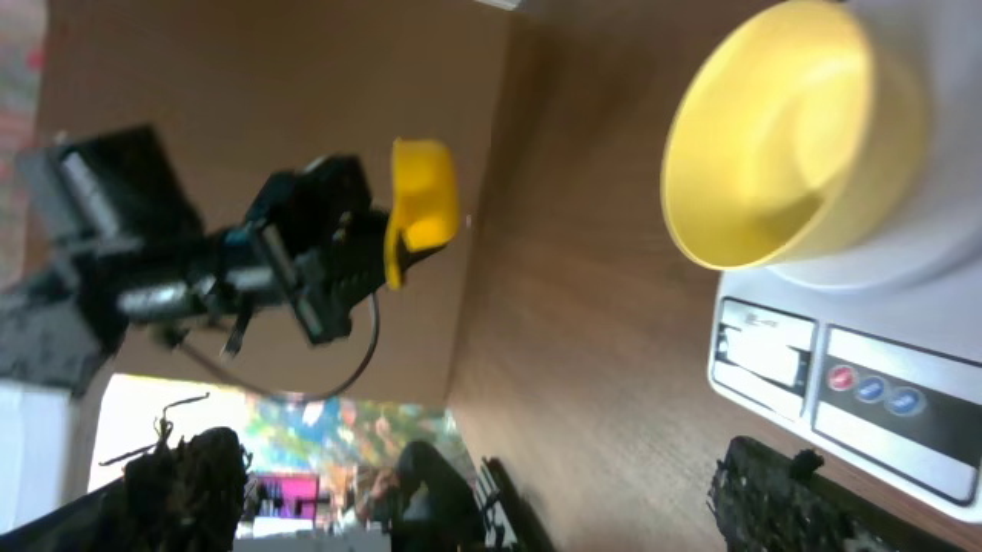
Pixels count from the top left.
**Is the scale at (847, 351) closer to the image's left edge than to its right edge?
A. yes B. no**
B

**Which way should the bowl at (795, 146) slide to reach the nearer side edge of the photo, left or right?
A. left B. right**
B

